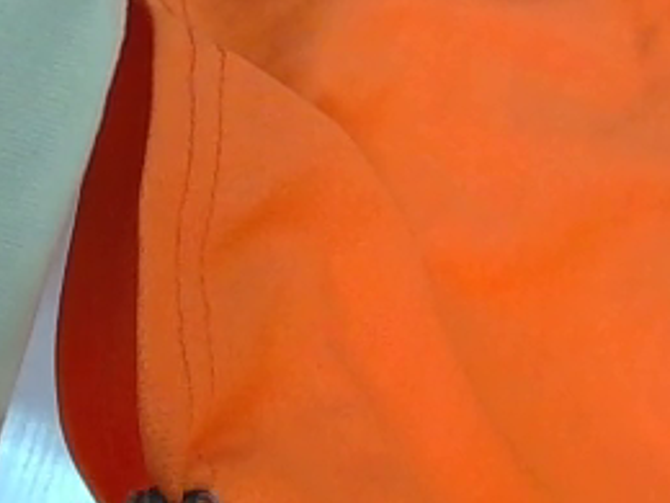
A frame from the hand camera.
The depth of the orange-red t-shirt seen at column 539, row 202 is 0.276 m.
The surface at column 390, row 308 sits 0.240 m from the camera.
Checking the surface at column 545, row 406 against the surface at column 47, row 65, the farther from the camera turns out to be the surface at column 545, row 406.
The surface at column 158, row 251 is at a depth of 0.191 m.
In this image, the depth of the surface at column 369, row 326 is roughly 0.235 m.
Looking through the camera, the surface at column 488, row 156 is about 0.268 m away.
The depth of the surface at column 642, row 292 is 0.298 m.
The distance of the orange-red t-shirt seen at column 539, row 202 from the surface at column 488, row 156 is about 0.020 m.
